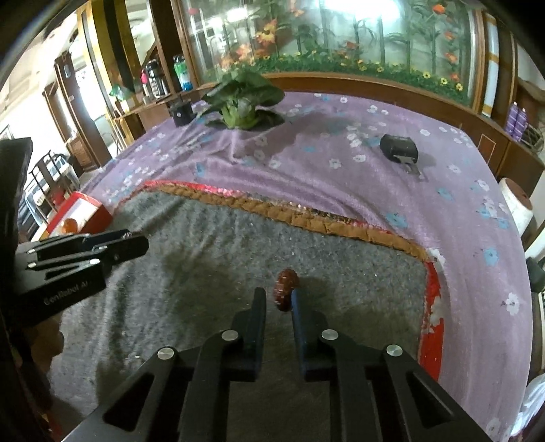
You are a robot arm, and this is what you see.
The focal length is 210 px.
<question>Quick one: the surface at (189, 189) or the surface at (408, 236), which is farther out from the camera? Answer in a sentence.</question>
<answer>When the surface at (408, 236) and the surface at (189, 189) are compared by camera distance, the farther is the surface at (189, 189).</answer>
<question>Give the depth of the surface at (392, 187) relative to the camera. Answer in a sentence.</question>
<answer>In this image, the depth of the surface at (392, 187) is roughly 20.7cm.</answer>
<question>Could you estimate how much farther the surface at (200, 99) is from the camera than the surface at (125, 190)? Answer in a sentence.</question>
<answer>The surface at (200, 99) sits deeper in the scene than the surface at (125, 190), by 89.1cm.</answer>
